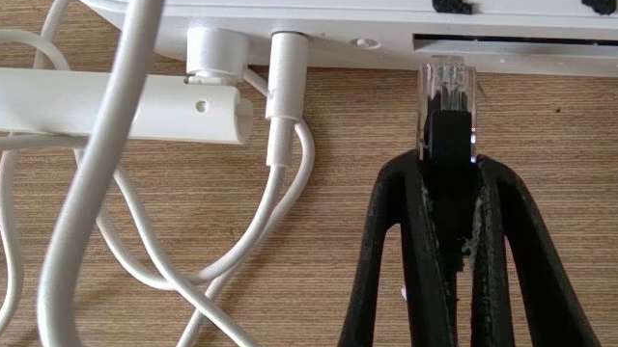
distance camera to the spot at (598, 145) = 145 millimetres
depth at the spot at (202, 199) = 165 millimetres
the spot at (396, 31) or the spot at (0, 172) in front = the spot at (396, 31)
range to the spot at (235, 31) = 142 millimetres
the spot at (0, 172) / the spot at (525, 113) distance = 136 millimetres
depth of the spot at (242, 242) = 151 millimetres
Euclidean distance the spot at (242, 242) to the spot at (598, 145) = 89 millimetres
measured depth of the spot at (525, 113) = 150 millimetres
